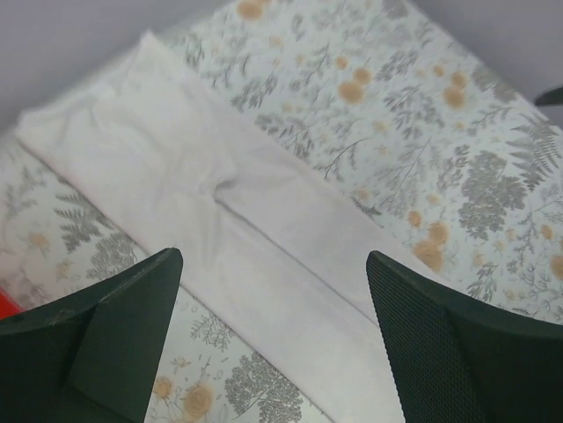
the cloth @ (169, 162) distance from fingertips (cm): 31.5
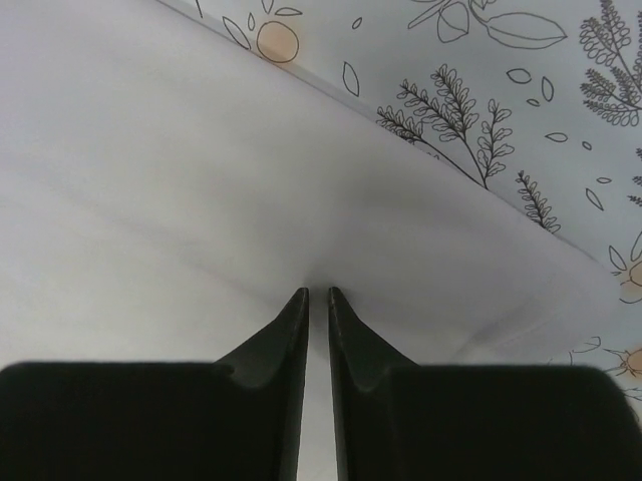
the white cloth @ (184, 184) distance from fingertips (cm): 6.4
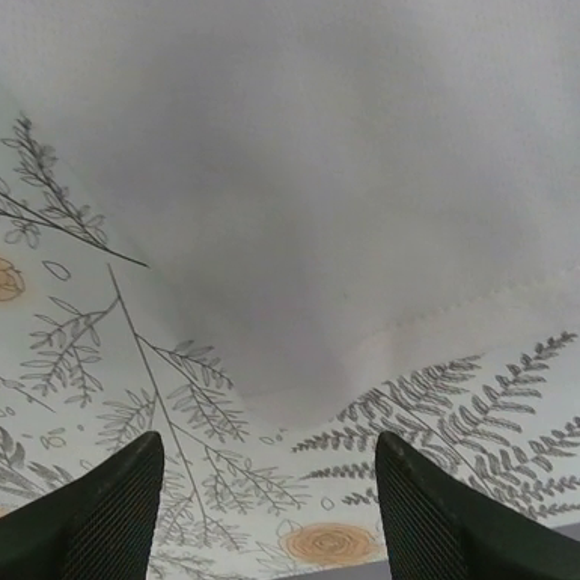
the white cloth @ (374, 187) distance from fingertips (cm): 6.5
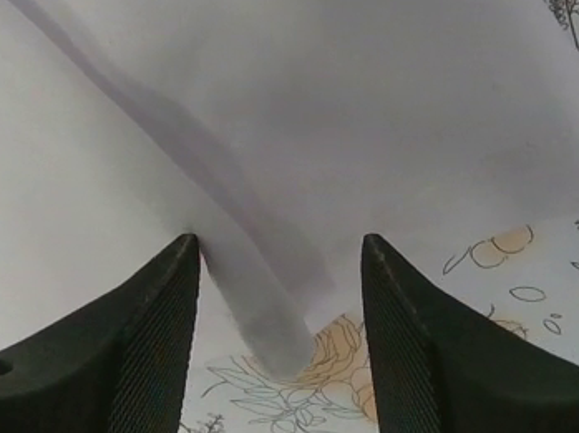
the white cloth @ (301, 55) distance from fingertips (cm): 4.3
